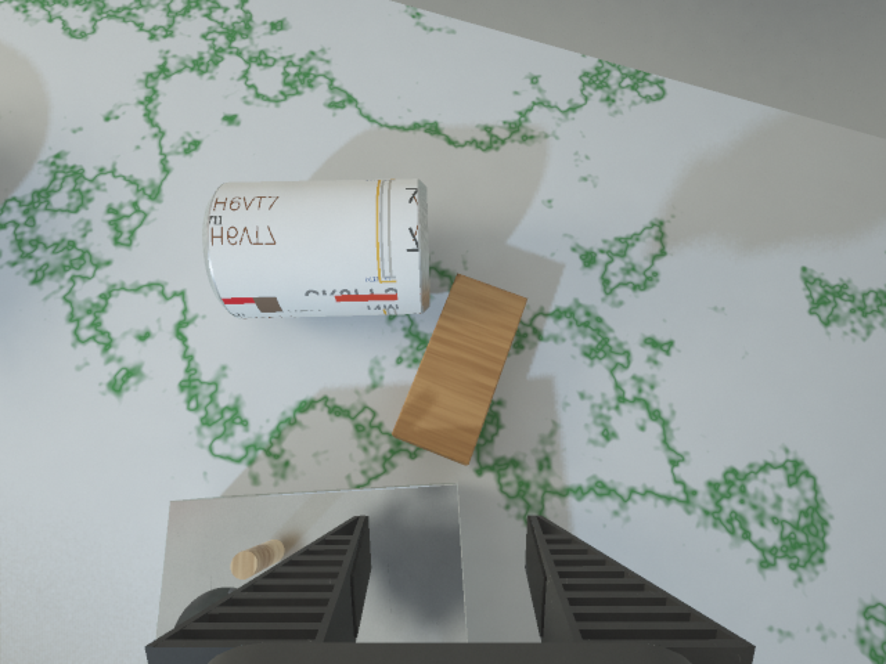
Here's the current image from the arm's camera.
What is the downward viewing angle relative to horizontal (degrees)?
73
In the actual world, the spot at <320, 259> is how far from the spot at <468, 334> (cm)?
8.9
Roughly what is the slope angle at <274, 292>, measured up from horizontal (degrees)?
61
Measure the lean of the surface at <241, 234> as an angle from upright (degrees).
76
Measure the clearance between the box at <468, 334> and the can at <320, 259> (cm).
0.7
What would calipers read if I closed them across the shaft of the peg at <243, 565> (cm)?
1.0
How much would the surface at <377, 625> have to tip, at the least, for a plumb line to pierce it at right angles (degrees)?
0
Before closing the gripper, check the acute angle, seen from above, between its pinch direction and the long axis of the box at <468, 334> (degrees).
69
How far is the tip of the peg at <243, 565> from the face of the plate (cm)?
3.4
